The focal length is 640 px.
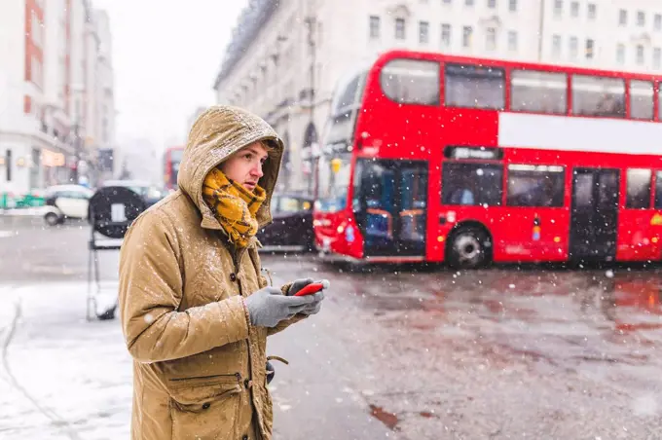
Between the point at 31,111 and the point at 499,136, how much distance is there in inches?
1676

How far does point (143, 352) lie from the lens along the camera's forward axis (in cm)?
201

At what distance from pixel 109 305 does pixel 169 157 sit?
3375 centimetres

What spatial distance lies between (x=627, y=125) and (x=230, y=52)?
222 feet

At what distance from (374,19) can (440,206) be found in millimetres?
31433

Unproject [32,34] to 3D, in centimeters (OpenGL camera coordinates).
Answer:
(-2182, 1356, -4662)

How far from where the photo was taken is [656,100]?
14641mm

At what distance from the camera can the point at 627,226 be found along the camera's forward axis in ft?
47.5

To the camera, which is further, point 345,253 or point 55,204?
point 55,204

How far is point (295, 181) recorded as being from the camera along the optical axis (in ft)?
153

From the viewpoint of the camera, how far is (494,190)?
539 inches

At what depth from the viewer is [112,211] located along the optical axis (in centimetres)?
823

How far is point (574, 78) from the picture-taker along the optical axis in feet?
46.3

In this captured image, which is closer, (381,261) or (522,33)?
(381,261)

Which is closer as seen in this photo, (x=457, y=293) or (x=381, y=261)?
(x=457, y=293)

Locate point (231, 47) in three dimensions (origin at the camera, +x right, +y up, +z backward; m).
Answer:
(-11.84, 20.50, -75.62)

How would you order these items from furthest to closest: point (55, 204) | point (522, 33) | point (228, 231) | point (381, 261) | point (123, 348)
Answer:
point (522, 33)
point (55, 204)
point (381, 261)
point (123, 348)
point (228, 231)

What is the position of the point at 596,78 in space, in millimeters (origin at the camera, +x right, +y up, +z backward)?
(5913, 3157, -14211)

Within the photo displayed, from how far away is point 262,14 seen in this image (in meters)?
54.2

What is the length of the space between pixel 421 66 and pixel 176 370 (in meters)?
11.8

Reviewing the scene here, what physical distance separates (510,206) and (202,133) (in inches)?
487

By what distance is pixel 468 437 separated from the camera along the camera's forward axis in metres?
4.45

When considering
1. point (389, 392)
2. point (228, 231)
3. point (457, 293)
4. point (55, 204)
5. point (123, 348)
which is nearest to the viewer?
point (228, 231)
